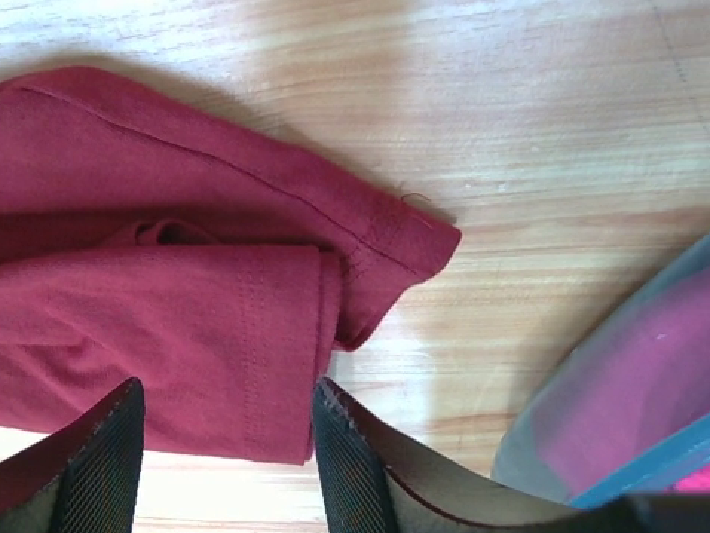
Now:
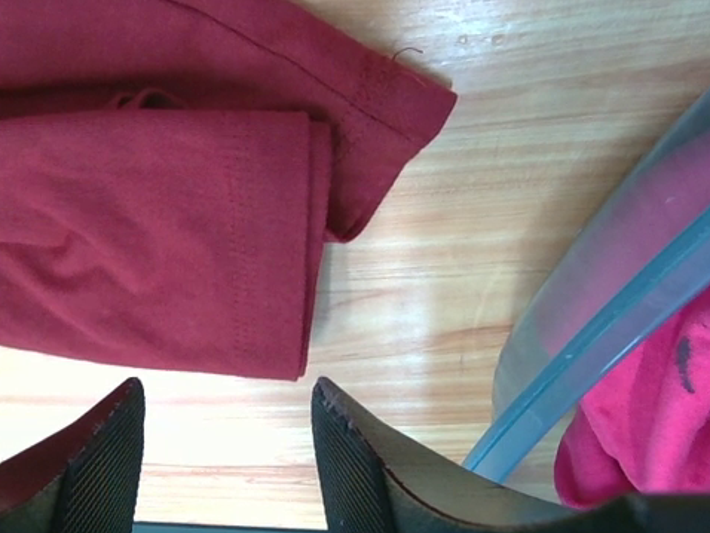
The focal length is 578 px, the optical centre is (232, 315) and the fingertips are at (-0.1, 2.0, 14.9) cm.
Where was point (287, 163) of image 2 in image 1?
[299, 295]
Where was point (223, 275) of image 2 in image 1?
[234, 380]
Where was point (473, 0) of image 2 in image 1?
[477, 152]
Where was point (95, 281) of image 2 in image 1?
[110, 378]
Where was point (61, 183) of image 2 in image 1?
[79, 300]
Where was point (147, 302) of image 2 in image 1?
[160, 396]
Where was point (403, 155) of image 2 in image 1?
[409, 283]
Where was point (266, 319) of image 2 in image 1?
[275, 417]
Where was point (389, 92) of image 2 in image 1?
[398, 234]
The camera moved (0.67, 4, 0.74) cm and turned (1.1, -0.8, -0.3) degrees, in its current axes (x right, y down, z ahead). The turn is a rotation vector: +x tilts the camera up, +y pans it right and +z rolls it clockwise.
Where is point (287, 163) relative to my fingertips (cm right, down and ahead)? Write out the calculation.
In image 1: (299, 295)
Lens distortion: small
Without the rotation = (299, 295) rotated by (-1.1, 0.8, 0.3) degrees = (307, 306)
Disparity in y = 306 − 163 = 143 px
Pixels from centre = 306 − 315 = -9 px
Depth = (focal length × move down − pixels from centre × move ahead) ÷ disparity = (578 × 4 − (-9) × 0.74) ÷ 143 = (2312 − (-6.66)) ÷ 143 = 2318.66 ÷ 143 = 16.2 cm
Right of the camera = (x − centre x) × depth ÷ focal length = (287 − 232) × 16.2 ÷ 578 = 1.5 cm
Down from the camera = (y − centre y) × depth ÷ focal length = (163 − 315) × 16.2 ÷ 578 = -4.3 cm
From the fingertips = (right, down, depth) − fingertips = (1.5, -4.3, 16.2) − (-0.1, 2.0, 14.9) = (1.6, -6.3, 1.3) cm
Between the fingers? no
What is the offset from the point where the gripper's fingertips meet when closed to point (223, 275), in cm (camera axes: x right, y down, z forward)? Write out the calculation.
In image 1: (234, 380)
Lens distortion: small
Without the rotation = (234, 380) rotated by (-1.1, 0.8, 0.3) degrees = (242, 391)
Disparity in y = 391 − 275 = 116 px
Pixels from centre = 391 − 315 = 76 px
Depth = (focal length × move down − pixels from centre × move ahead) ÷ disparity = (578 × 4 − 76 × 0.74) ÷ 116 = (2312 − 56.24) ÷ 116 = 2255.76 ÷ 116 = 19.4 cm
Right of the camera = (x − centre x) × depth ÷ focal length = (223 − 232) × 19.4 ÷ 578 = -0.3 cm
Down from the camera = (y − centre y) × depth ÷ focal length = (275 − 315) × 19.4 ÷ 578 = -1.3 cm
From the fingertips = (right, down, depth) − fingertips = (-0.3, -1.3, 19.4) − (-0.1, 2.0, 14.9) = (-0.2, -3.3, 4.5) cm
Between the fingers? no
